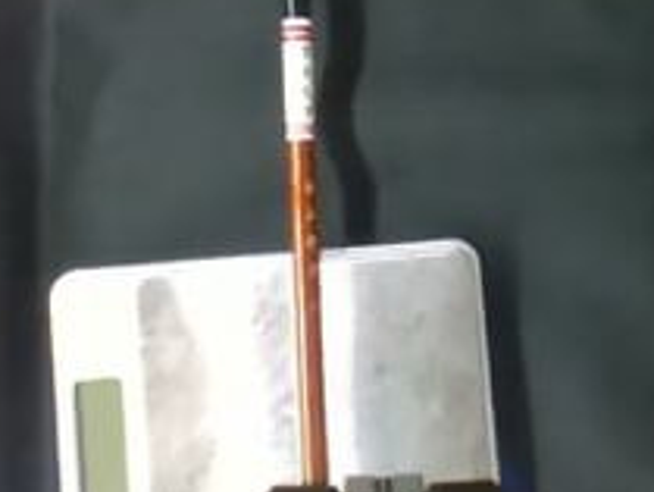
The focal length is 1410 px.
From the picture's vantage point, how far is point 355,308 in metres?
0.421

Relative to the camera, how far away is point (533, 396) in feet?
1.417

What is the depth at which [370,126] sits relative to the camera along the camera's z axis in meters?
0.430

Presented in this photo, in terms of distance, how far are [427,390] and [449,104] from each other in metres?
0.086

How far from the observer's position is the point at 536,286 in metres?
0.431

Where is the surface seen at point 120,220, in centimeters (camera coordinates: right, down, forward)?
(-6.2, -0.8, 43.4)

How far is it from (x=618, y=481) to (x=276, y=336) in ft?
0.369

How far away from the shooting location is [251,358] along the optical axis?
0.421m

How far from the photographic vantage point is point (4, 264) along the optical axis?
43.6cm

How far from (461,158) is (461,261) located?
0.033 meters

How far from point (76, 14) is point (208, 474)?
14.3cm

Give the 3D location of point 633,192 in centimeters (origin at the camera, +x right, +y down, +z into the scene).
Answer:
(9.4, -1.6, 42.8)

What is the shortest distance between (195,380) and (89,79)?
0.316ft

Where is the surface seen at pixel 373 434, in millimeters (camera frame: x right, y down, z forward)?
(14, 55, 422)

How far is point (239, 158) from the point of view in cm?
43.2

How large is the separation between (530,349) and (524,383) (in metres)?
0.011

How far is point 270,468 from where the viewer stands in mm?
422

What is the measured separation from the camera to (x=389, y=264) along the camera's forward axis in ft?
1.381
